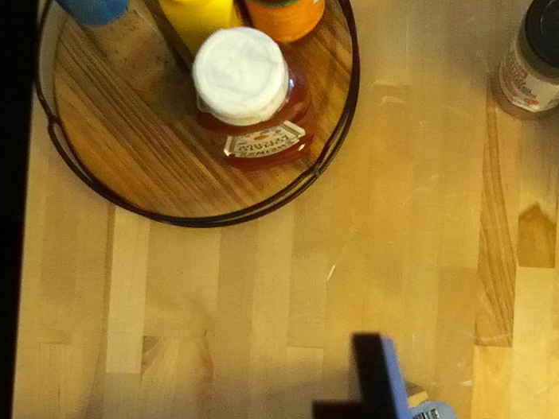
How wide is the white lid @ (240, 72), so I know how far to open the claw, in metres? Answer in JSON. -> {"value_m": 0.053}
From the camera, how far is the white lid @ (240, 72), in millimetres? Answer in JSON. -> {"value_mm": 474}
